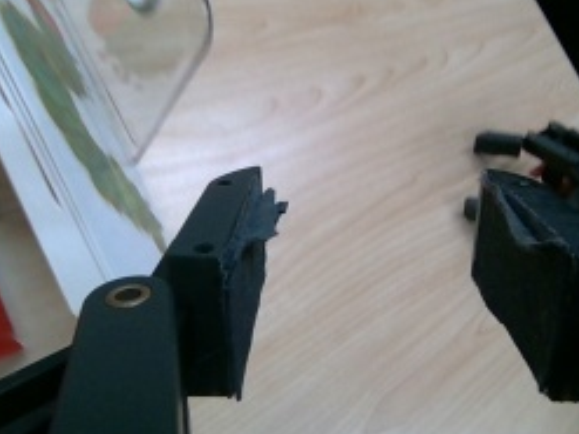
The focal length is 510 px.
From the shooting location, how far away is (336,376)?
1.063ft

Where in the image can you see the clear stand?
(141, 38)

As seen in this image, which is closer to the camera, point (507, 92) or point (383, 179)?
point (383, 179)

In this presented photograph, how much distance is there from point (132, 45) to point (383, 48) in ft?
0.85

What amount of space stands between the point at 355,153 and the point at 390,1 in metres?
0.17

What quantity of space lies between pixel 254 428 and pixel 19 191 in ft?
0.63

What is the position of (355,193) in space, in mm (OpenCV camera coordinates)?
(49, -18, 376)

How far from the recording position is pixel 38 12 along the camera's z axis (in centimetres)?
25.6

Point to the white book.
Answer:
(64, 120)

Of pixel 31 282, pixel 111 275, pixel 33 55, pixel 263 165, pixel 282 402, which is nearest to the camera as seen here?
pixel 111 275

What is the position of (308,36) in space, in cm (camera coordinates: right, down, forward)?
(1.5, -14.4, 40.1)

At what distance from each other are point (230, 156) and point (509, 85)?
1.105 feet

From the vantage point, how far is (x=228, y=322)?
0.261 ft

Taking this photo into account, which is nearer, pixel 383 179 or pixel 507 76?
pixel 383 179

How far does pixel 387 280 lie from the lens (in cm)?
36.6

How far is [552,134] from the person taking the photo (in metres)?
0.42

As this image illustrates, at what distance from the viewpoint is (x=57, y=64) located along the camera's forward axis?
0.24m

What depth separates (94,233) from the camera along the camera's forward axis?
0.17 m

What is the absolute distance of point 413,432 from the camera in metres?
0.34
